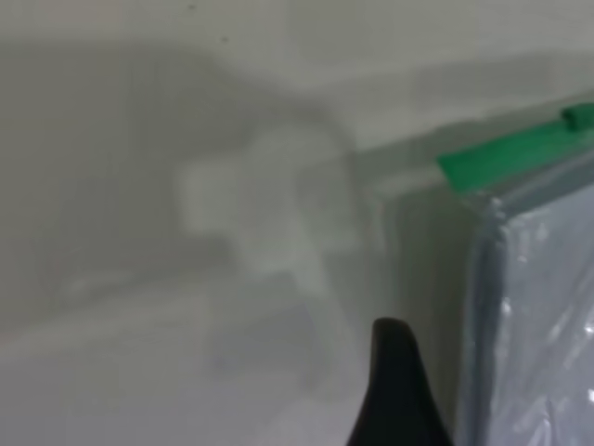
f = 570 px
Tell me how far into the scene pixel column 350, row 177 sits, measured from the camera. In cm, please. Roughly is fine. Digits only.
18
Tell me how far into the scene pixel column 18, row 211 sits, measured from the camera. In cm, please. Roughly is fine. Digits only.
14
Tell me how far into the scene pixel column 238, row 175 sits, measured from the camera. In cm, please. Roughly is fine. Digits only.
16
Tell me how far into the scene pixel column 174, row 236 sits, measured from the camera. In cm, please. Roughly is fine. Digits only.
16
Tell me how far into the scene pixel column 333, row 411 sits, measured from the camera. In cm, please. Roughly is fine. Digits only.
18
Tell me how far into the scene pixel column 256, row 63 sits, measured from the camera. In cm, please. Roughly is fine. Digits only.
16
